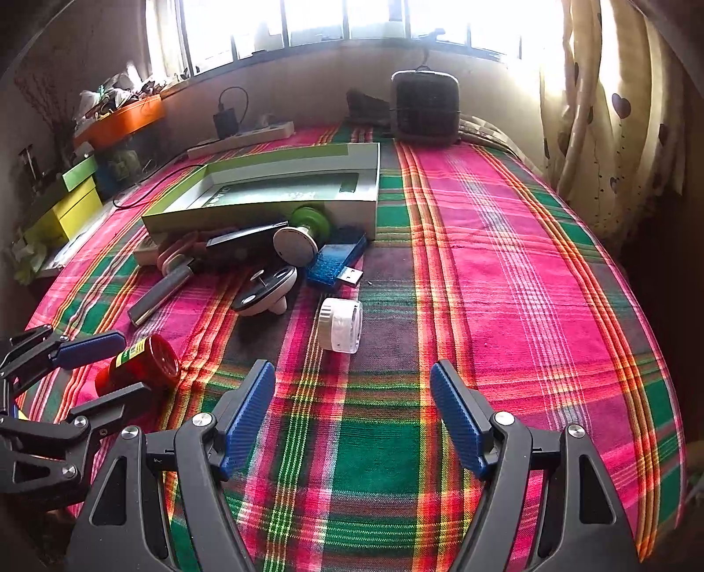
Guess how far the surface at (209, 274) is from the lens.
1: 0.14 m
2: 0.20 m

2

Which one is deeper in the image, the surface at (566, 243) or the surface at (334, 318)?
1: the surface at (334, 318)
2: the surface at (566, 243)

2

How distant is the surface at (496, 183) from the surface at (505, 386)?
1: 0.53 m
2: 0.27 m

2

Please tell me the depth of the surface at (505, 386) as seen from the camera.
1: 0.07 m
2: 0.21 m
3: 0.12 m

3

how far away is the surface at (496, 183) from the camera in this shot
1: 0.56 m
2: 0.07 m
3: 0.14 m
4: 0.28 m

4

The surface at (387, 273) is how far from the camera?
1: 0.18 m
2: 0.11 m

1

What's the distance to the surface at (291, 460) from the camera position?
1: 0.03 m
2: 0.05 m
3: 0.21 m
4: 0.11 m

4

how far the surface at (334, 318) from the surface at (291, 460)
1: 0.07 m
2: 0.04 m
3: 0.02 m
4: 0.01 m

1

